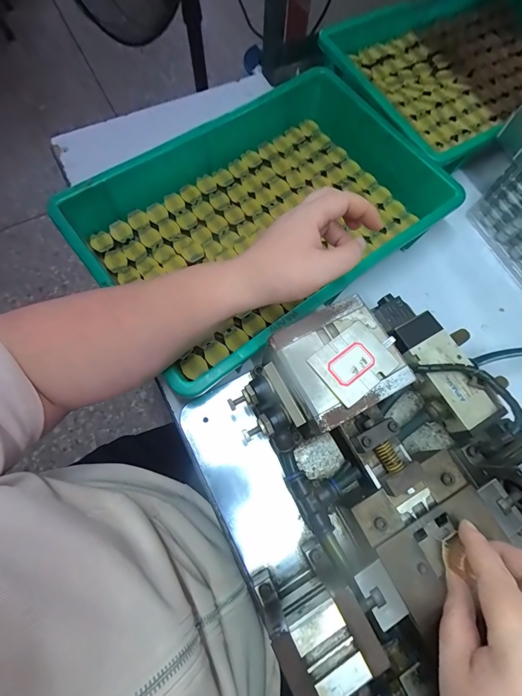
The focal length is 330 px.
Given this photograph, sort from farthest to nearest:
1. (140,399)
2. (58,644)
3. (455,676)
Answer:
1. (140,399)
2. (455,676)
3. (58,644)

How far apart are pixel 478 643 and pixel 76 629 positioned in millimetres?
231

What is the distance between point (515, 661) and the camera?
172 millimetres

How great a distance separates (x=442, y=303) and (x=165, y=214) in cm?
39.7

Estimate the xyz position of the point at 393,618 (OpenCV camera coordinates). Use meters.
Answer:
(0.099, 0.202, 0.246)

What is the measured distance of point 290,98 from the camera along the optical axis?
46.4 cm

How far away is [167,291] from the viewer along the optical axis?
0.893 feet

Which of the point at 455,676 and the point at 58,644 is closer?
the point at 58,644

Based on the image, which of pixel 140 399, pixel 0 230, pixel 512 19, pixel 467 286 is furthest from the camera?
pixel 0 230

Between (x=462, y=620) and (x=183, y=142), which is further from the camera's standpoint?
(x=183, y=142)

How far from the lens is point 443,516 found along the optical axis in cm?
27.0

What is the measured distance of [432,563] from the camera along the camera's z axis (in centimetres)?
25.8

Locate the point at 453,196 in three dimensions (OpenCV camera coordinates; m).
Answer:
(0.242, -0.189, 0.413)

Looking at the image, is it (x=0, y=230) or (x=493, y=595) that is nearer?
(x=493, y=595)

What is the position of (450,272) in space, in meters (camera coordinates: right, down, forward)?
(0.269, -0.107, 0.468)

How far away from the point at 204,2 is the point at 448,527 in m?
1.98

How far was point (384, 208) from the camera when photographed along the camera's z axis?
1.530 ft

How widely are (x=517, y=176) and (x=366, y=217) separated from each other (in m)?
0.29

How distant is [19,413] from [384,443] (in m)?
0.30

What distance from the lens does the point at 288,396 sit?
0.956ft

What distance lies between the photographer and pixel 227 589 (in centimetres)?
32.4

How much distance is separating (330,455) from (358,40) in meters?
0.63

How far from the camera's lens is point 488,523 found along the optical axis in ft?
0.88
